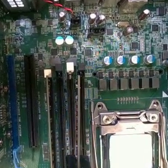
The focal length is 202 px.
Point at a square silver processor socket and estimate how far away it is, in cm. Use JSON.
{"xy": [128, 138], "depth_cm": 19.8}
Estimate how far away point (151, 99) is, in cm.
20.1
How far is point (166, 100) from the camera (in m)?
0.20
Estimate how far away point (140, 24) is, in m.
0.20
